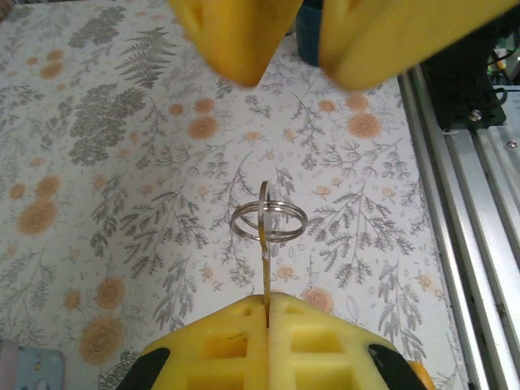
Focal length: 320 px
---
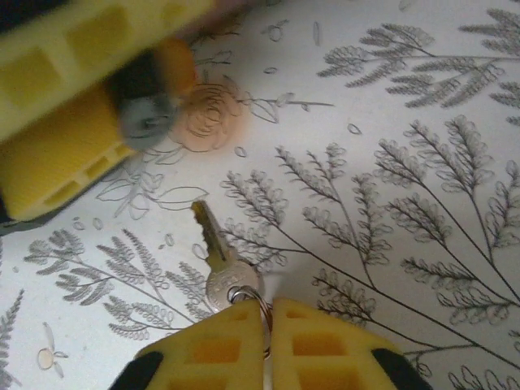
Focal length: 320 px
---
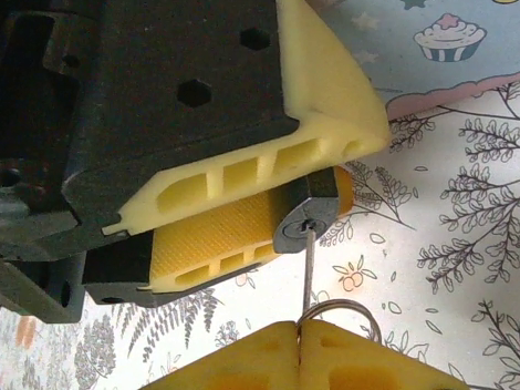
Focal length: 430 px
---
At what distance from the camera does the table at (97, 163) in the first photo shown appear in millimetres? 397 millimetres.
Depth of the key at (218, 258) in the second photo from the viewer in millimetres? 105 millimetres.
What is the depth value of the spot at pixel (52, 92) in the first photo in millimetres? 481 millimetres.
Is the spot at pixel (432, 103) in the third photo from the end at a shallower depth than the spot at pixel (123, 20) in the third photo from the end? Yes.
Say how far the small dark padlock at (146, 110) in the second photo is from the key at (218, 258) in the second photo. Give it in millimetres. 55 millimetres.
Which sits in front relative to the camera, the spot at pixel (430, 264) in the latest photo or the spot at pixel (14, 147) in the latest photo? The spot at pixel (14, 147) in the latest photo.
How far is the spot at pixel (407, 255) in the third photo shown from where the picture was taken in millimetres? 133 millimetres.
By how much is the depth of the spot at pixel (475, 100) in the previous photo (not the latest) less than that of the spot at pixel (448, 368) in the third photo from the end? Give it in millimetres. 162 millimetres.
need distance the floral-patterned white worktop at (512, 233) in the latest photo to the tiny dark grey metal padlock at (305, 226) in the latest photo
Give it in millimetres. 56 millimetres.
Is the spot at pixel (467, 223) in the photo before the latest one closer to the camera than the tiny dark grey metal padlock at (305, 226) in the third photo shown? Yes.
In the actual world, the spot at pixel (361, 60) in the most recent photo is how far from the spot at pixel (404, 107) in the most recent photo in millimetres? 30 millimetres.
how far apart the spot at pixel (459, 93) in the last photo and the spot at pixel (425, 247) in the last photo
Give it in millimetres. 48 millimetres.
